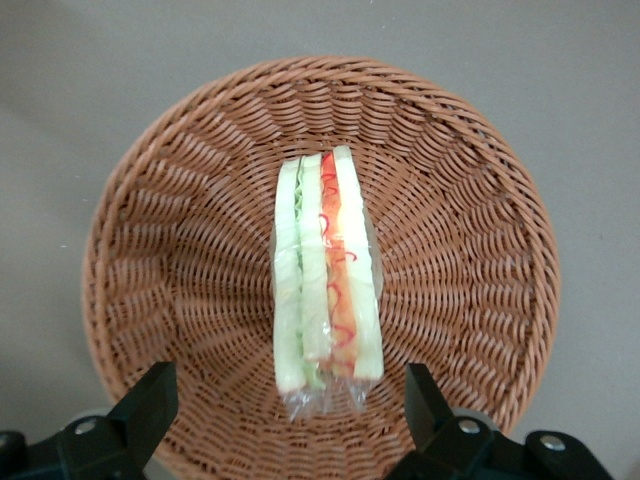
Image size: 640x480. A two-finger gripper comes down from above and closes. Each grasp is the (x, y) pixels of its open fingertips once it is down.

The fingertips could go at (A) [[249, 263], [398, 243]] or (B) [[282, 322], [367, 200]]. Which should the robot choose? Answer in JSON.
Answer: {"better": "A", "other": "finger_hits_object"}

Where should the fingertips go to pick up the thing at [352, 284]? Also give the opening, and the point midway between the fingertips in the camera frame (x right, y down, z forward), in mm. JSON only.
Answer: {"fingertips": [[250, 272], [398, 252]], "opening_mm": 78, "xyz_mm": [1, 9, 202]}

